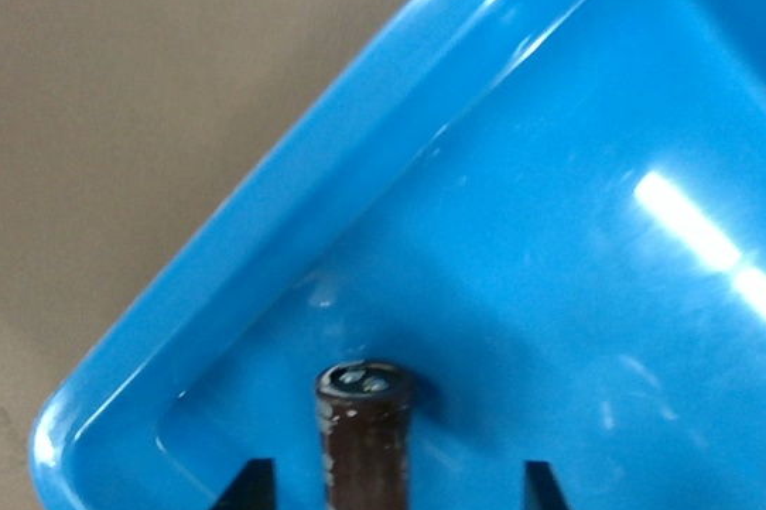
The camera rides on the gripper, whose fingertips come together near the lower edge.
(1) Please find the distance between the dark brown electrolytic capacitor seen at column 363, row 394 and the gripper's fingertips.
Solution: Distance is 0.040 m.
